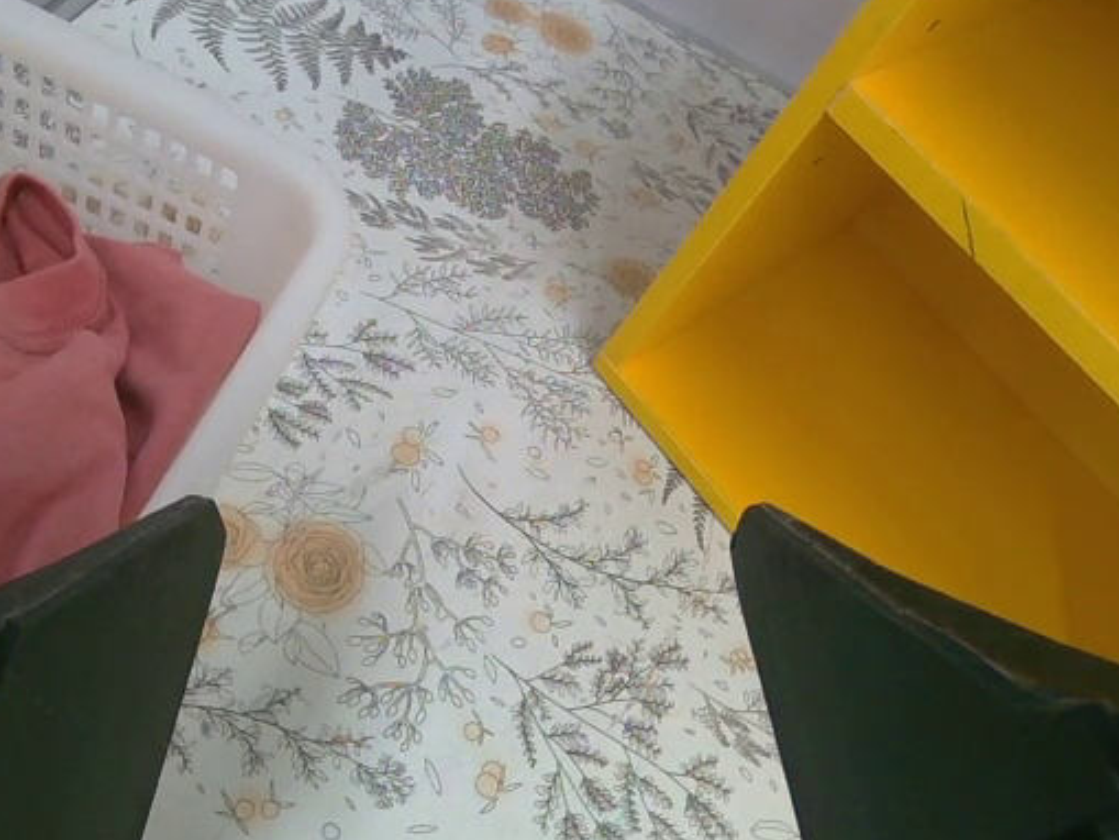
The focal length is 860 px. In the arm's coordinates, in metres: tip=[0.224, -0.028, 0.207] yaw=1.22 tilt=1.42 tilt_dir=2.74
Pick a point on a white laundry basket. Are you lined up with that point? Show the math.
White laundry basket: at (113, 144)
Where the gripper would land if lowered straight down: (312, 735)
Gap right in the picture ≈ -0.103 m
Gap up in the picture ≈ 0.187 m
Picture right, in the arm's axes = (cos(yaw), sin(yaw)) = (cos(1.22), sin(1.22)) = (0.344, 0.939)
Picture up, in the arm's axes = (-sin(yaw), cos(yaw)) = (-0.939, 0.344)
Move = gap right * picture right + gap up * picture up = -0.103 * (0.344, 0.939) + 0.187 * (-0.939, 0.344) = (-0.211, -0.032) m
Target = tip + move = (0.224, -0.028) + (-0.211, -0.032) = (0.013, -0.060) m
Distance to move = sqrt((-0.211)^2 + (-0.032)^2) = 0.213 m
Lined up (within 0.02 m)? 0.213 >= 0.02, so no
